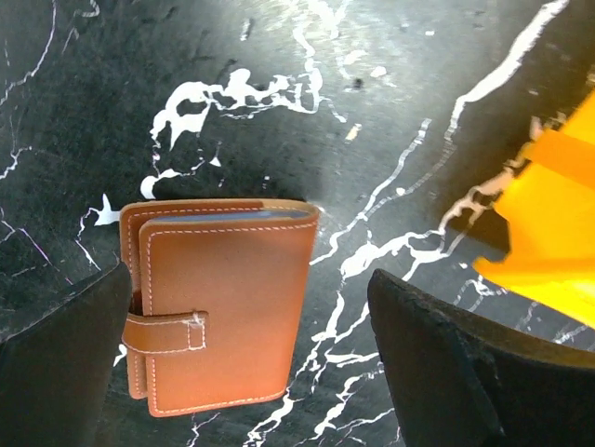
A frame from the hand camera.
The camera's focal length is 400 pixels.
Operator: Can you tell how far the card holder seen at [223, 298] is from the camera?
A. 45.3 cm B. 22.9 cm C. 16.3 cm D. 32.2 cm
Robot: C. 16.3 cm
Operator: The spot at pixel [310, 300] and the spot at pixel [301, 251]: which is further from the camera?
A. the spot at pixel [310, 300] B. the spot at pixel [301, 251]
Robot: A. the spot at pixel [310, 300]
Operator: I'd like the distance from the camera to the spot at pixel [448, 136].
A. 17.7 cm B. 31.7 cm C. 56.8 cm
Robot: A. 17.7 cm
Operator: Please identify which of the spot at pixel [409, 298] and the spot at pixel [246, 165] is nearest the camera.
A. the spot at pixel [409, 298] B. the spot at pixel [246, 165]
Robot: A. the spot at pixel [409, 298]
